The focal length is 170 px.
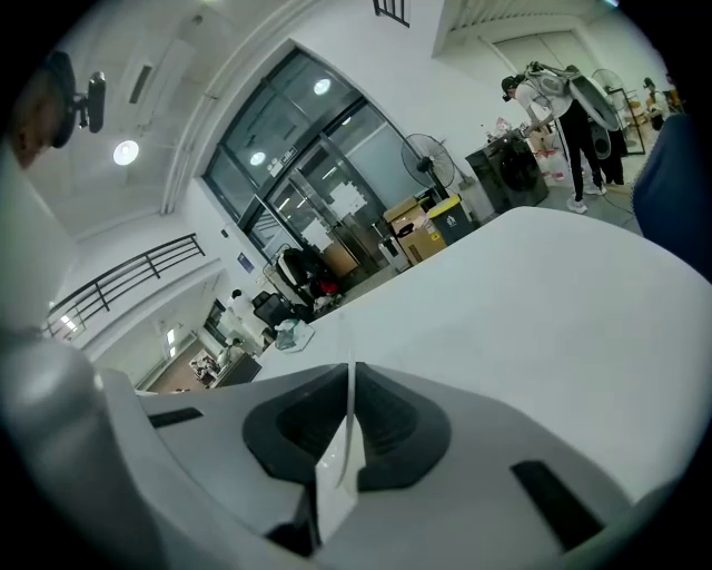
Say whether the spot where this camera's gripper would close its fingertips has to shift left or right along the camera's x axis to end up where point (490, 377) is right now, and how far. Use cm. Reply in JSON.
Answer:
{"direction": "right", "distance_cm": 13.5}

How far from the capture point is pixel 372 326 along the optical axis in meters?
0.351

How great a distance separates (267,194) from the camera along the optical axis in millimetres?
2788

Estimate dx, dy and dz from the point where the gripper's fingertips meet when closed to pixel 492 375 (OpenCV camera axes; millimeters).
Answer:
(138, 37, 15)

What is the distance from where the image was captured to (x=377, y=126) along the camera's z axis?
2.050 meters

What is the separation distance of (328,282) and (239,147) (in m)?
3.487

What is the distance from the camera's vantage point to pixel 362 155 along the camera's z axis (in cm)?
231.0

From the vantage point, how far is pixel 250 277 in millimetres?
3437

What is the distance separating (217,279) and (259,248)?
68.89 inches

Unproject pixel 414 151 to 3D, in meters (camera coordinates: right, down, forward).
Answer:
(0.900, -1.987, 2.114)

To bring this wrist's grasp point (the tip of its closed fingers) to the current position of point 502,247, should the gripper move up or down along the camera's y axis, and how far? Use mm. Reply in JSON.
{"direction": "up", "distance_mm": 116}

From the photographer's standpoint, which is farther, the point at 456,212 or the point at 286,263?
the point at 286,263

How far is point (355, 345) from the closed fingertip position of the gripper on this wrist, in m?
0.238

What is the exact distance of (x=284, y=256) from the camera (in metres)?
2.739

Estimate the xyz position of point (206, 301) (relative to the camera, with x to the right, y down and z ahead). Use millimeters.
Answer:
(-4586, 600, 4134)

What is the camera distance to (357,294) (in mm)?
2945

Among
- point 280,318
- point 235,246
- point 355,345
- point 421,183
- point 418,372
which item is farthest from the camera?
point 235,246

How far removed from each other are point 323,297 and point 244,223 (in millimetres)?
2394

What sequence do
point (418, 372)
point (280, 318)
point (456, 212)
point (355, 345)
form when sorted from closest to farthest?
point (418, 372) < point (355, 345) < point (456, 212) < point (280, 318)

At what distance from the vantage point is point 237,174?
2.812m

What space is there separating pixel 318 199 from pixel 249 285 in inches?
99.10

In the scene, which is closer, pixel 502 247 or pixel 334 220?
pixel 502 247

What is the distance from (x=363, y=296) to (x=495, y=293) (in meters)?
0.375

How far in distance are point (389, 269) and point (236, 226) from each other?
3410 millimetres

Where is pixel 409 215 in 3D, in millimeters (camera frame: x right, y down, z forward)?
(735, -897, 2125)

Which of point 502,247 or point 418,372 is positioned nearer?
point 418,372

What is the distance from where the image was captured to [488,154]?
1174 millimetres
